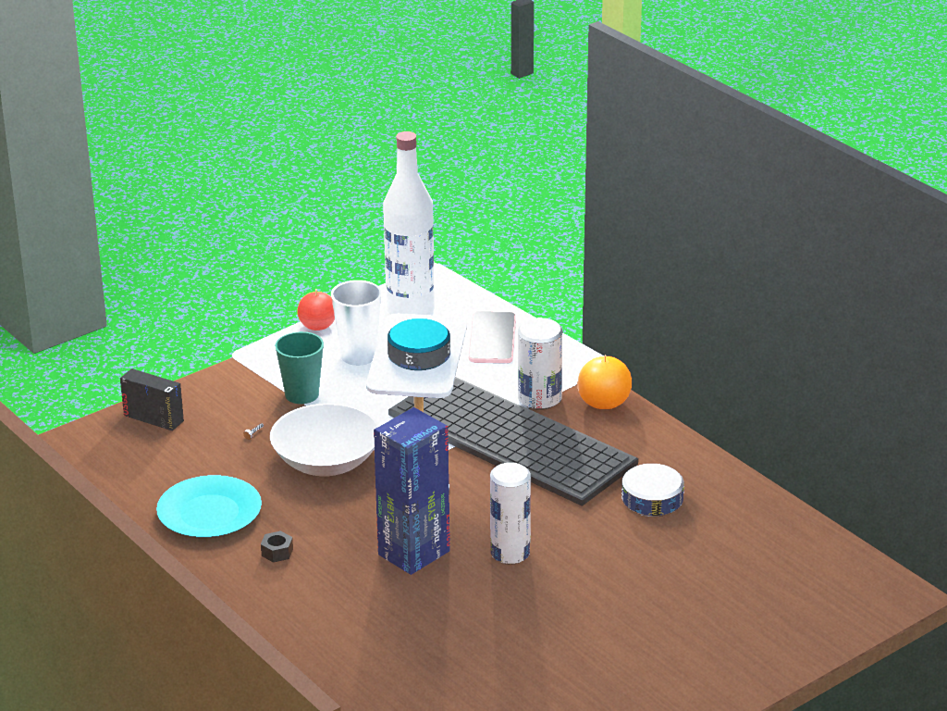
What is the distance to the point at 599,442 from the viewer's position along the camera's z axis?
3347mm

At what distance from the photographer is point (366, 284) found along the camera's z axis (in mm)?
3548

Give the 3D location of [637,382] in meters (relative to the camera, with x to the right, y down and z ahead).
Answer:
(0.279, 0.046, 3.999)

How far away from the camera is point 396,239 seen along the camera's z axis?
359.5cm

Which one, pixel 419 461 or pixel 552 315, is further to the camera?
pixel 552 315

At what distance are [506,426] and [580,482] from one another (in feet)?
0.559

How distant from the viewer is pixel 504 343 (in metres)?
3.590

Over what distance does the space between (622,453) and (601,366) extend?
6.00 inches

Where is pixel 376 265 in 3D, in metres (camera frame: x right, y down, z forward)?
(-0.227, -0.212, 5.512)

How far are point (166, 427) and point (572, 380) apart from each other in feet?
1.990

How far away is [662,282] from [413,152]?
1.758 ft

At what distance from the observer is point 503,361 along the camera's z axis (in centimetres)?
355.5

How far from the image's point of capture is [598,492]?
326.6cm

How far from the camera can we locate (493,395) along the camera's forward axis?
345.2cm

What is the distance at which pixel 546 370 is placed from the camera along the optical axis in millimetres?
3411

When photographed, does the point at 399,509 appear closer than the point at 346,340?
Yes

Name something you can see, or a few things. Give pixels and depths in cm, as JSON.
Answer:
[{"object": "can", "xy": [653, 490], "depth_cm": 321.9}]
